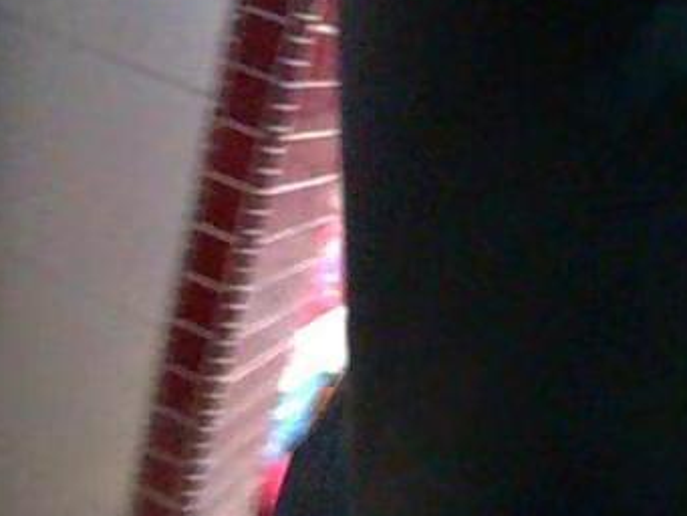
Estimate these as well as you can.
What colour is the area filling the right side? Black or very dark
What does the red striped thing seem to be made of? It seems to be a glossy material, perhaps plastic or foil, but the blur makes it hard to be sure.
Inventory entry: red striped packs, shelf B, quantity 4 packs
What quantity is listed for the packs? The listed quantity is 4 packs.
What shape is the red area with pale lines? A long, narrow, slanted strip
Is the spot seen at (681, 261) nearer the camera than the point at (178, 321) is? yep
